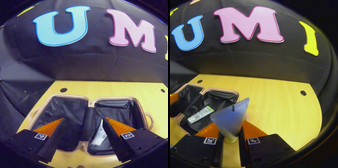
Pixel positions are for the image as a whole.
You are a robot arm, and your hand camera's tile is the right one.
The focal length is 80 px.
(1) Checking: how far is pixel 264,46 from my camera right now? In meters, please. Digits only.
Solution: 0.391
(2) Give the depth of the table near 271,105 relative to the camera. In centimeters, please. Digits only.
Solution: 39.6
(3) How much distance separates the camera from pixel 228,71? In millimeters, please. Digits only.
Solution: 551
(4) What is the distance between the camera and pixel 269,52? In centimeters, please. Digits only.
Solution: 42.1
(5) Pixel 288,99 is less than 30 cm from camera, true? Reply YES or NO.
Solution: NO
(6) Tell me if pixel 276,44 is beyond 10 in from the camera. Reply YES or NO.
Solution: YES
